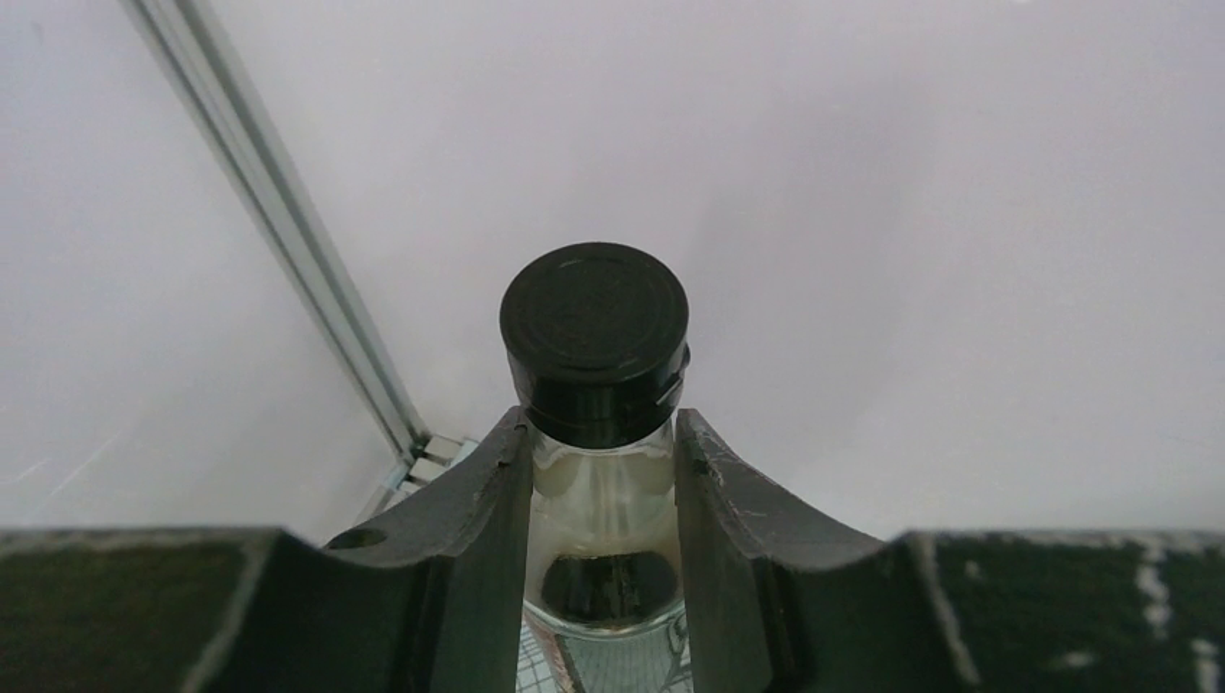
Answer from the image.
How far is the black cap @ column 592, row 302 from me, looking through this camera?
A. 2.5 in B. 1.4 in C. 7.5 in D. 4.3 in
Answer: D.
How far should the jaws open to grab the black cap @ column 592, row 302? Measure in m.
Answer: 0.030 m
